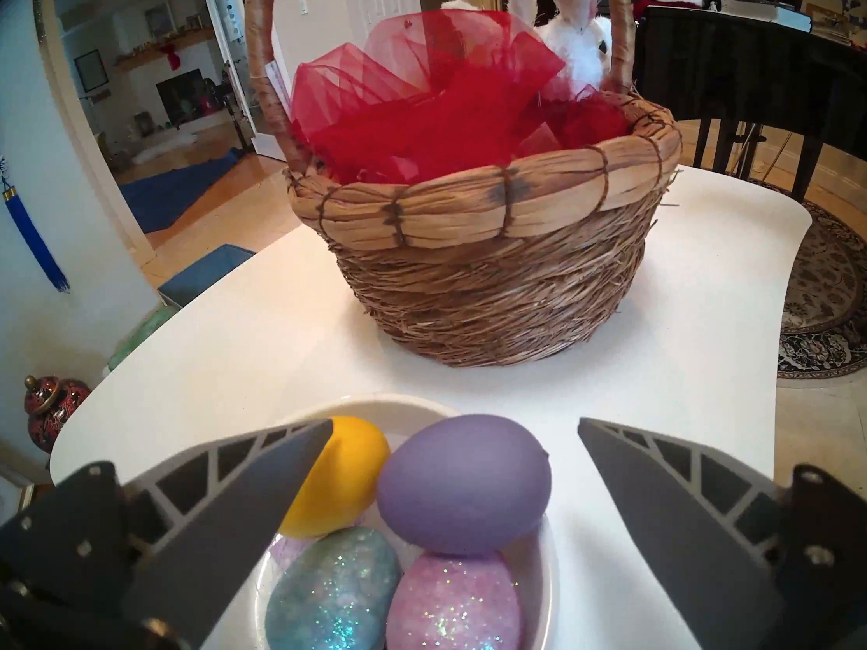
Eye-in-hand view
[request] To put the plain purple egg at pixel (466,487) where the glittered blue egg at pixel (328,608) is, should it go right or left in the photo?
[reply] Left.
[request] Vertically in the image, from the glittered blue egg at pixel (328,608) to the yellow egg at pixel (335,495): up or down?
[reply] Up.
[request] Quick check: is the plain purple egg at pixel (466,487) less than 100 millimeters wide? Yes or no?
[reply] Yes.
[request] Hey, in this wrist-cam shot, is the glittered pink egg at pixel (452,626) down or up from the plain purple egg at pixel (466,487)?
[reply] Down.
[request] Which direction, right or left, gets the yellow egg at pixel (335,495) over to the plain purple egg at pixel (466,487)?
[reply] Right.
